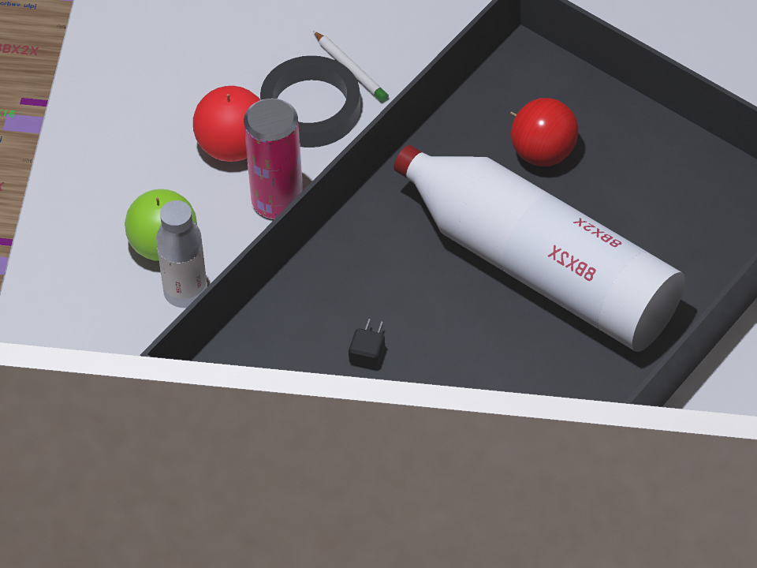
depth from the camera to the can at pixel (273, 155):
10 feet.
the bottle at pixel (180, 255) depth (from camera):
10 feet.
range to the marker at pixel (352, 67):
11 feet.
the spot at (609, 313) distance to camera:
10 feet.
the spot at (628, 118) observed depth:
10 feet.
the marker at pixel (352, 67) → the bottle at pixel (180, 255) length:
1 foot.
